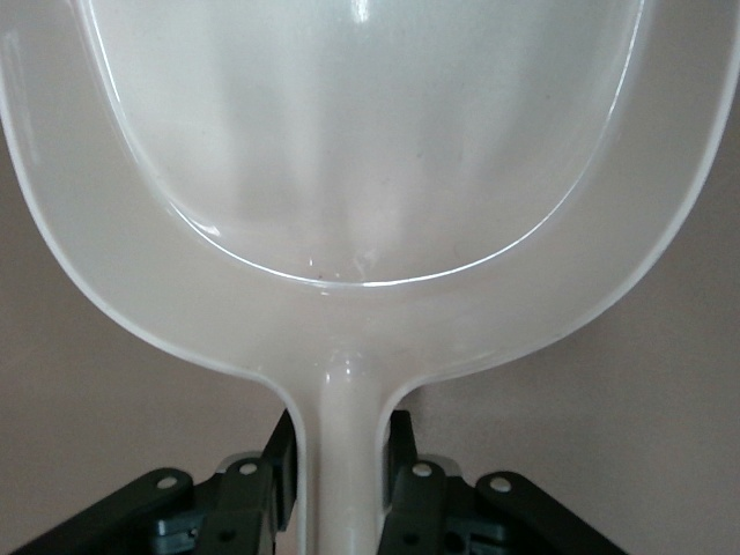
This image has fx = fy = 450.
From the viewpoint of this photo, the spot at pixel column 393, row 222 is 186 mm away.
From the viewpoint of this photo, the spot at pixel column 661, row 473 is 217 mm away.
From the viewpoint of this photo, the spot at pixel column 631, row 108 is 156 mm away.
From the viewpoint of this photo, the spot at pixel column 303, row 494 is 137 mm away.
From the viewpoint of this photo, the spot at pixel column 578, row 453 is 217 mm away.
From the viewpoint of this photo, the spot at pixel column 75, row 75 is 161 mm away.
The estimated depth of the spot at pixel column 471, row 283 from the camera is 180 mm.
